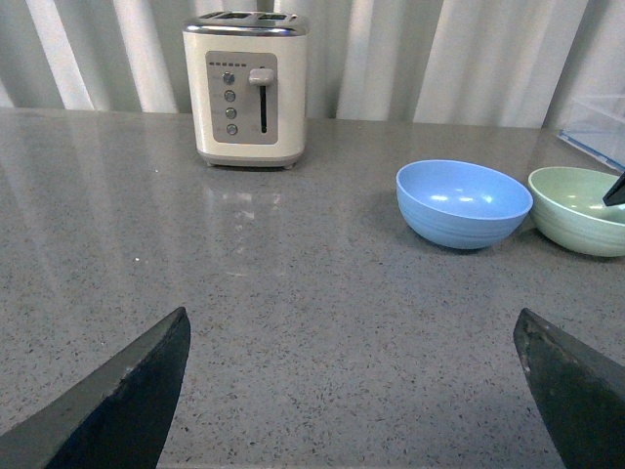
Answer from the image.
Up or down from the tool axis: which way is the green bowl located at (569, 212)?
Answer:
down
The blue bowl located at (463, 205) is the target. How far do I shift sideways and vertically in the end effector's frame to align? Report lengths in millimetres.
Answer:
right 163 millimeters and down 117 millimeters
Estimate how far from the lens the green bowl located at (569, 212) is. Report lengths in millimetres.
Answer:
359 millimeters
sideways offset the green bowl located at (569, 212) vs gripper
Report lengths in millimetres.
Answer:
right 231 millimeters
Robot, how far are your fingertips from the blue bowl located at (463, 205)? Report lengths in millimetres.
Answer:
381 millimeters
